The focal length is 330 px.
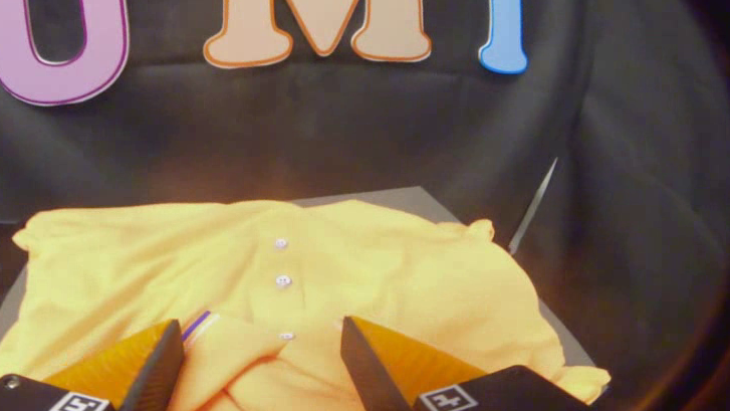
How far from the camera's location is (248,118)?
425mm

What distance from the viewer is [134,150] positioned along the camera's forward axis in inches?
15.28

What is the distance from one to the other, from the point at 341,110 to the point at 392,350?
42.2 centimetres

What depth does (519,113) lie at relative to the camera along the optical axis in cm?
63.2

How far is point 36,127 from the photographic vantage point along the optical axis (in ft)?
0.977

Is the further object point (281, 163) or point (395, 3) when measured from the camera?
point (281, 163)

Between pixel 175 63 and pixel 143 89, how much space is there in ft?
0.206

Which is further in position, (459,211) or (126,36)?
(459,211)

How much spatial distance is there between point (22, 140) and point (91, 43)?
23.2 centimetres

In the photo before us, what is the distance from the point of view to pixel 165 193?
17.72 inches

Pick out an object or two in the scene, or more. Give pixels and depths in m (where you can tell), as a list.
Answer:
- grey counter (411, 200): 0.353 m
- yellow polo shirt (421, 272)

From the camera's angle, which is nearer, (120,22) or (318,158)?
(120,22)

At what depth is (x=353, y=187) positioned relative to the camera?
0.575m

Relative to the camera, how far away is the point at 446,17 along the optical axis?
436 millimetres

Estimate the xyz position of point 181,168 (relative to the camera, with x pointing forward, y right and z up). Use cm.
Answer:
(43.5, -27.2, 6.4)

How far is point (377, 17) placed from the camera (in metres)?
0.394

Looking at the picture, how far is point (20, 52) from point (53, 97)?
11.0cm

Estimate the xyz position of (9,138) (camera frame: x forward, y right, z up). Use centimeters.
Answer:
(27.9, -54.9, 12.5)
